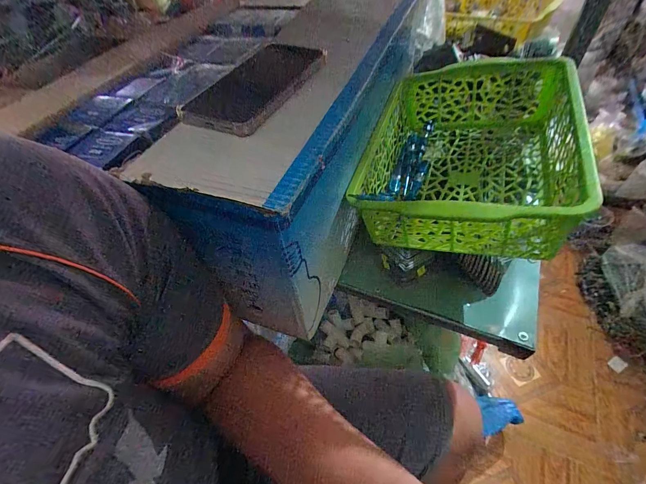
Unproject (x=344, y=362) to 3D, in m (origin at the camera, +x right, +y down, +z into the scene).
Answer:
(0.045, 0.251, 0.662)

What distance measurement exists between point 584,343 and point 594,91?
187.2 centimetres

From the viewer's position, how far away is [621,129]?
1642 mm

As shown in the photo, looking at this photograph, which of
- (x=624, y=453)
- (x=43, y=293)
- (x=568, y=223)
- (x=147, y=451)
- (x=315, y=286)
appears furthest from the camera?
(x=624, y=453)

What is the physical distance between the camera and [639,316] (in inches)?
40.59

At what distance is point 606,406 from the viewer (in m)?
0.94

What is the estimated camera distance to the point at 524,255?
31.9cm

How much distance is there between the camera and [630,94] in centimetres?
193.4

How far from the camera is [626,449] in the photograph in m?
0.86

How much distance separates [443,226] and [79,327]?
29.6cm

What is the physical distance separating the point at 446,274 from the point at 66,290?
0.36 m

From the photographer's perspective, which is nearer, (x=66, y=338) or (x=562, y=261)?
(x=66, y=338)

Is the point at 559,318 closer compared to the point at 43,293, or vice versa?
the point at 43,293

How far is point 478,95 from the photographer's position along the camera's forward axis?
1.572 feet

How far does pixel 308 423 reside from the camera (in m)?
0.29

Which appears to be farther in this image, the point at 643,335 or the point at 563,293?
the point at 563,293

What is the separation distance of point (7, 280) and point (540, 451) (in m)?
1.20

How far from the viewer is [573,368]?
1021 mm

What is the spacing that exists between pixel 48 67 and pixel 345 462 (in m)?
0.69

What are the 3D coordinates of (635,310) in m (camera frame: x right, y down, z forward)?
(1.026, 0.224, 1.042)

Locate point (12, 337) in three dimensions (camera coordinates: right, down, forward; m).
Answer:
(-0.142, 0.044, 0.145)

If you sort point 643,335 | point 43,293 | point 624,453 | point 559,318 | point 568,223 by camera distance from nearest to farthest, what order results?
point 43,293, point 568,223, point 624,453, point 643,335, point 559,318

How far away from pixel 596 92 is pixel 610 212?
132.2 cm
